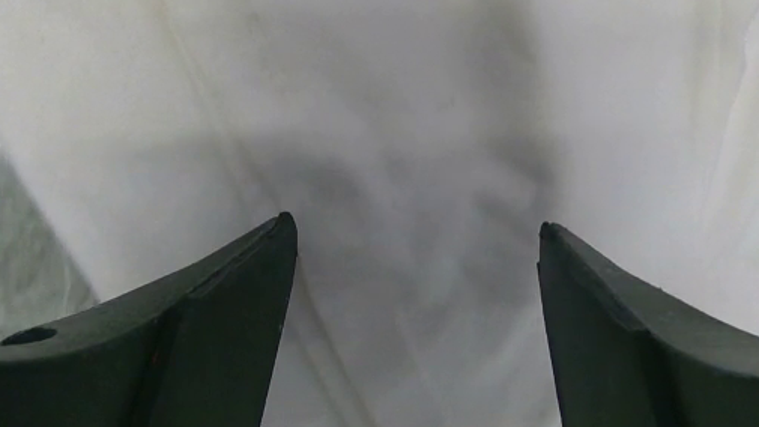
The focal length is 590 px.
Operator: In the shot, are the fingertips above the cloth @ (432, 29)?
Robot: no
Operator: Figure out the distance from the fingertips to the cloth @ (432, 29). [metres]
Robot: roughly 0.060 m
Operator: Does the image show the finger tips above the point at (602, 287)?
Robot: yes
